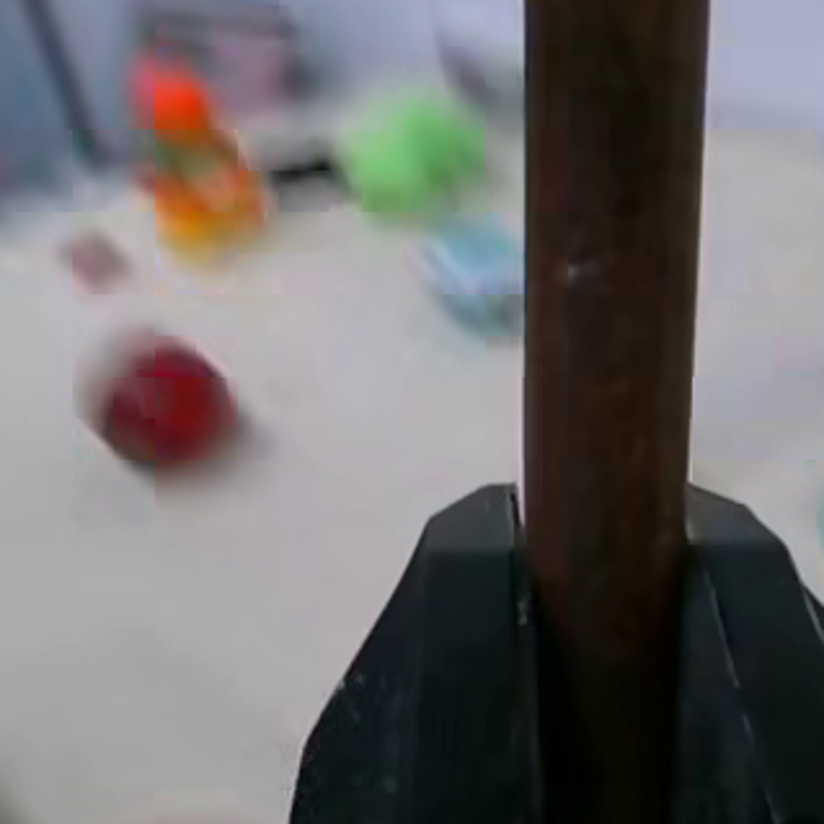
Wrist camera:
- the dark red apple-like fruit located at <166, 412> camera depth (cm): 40.9
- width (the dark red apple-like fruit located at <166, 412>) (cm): 5.1
